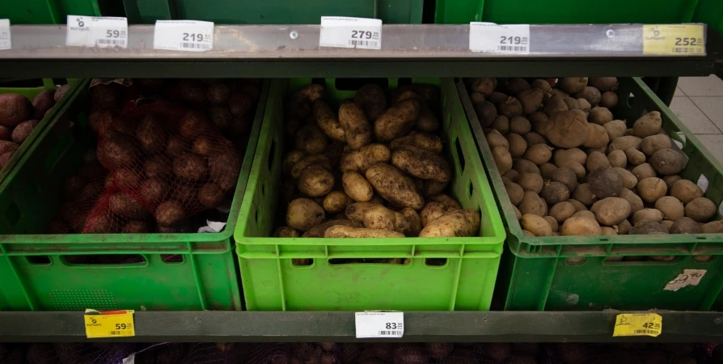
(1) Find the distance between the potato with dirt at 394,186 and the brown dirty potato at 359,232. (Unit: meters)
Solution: 0.152 meters
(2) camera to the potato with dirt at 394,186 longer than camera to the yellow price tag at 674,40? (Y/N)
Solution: Y
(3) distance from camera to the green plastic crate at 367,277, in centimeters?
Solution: 97.9 centimeters
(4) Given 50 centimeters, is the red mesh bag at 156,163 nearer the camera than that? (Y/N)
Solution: N
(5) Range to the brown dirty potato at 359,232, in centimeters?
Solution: 103.9 centimeters
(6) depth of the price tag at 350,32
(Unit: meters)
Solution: 0.832 meters
